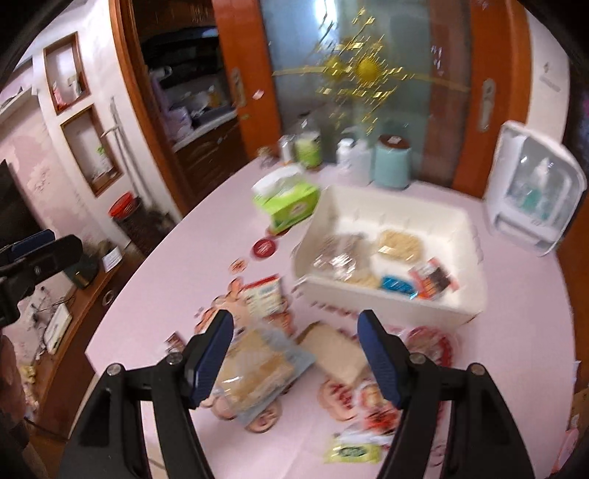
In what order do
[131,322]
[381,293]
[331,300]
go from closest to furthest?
[381,293] → [331,300] → [131,322]

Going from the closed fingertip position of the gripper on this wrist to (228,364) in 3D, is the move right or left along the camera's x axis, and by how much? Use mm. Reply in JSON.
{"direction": "left", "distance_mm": 98}

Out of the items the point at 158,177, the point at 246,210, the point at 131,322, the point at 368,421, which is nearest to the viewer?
the point at 368,421

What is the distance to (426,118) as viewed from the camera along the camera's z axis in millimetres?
472

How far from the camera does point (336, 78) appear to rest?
0.499m

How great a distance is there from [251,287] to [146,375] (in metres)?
0.336

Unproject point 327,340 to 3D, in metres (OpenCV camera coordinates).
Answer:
(0.046, 0.126, 0.306)

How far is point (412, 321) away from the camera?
309 mm

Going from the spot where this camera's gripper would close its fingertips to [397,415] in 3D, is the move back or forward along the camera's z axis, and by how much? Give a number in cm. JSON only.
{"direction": "forward", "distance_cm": 6.4}

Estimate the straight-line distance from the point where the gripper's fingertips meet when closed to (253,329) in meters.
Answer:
0.224

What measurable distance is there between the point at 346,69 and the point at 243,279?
620 millimetres

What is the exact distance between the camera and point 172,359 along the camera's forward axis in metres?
0.073

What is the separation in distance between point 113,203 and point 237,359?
1.540m

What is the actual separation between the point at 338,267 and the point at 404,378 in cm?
29.3

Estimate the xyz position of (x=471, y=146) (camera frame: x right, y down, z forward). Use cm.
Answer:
(50.2, -30.5, 43.6)

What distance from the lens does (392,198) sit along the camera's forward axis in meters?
0.421

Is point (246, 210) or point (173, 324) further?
point (246, 210)

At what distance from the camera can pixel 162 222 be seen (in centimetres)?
137.8

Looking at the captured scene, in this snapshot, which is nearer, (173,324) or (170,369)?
(170,369)

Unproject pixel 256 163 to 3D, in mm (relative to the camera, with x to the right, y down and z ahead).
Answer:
(-141, -330, 774)

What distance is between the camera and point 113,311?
40.9 cm

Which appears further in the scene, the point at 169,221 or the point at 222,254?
the point at 169,221

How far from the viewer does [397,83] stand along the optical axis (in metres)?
0.432

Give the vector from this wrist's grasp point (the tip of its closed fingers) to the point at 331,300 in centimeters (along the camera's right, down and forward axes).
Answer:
(5.6, 3.8, 22.0)

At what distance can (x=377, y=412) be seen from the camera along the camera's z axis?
8.07 inches

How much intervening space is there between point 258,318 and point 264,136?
0.659 metres

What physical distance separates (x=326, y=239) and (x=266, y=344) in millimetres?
214
